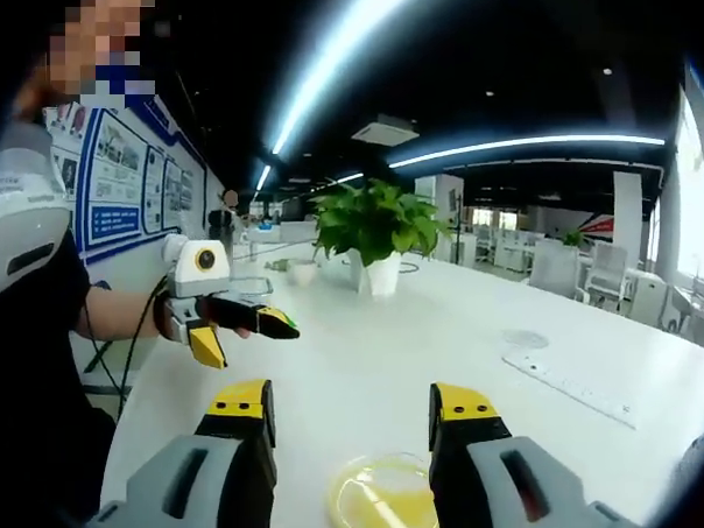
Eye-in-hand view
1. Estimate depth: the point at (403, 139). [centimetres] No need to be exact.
Maybe 393 cm.
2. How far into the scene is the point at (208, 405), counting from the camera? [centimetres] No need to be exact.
22 cm, roughly.
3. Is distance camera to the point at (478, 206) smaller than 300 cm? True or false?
false
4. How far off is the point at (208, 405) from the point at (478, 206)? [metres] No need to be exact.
My estimate is 5.72 m.
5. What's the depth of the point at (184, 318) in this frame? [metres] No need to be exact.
Estimated at 0.19 m.
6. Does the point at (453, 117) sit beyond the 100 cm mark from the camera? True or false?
true
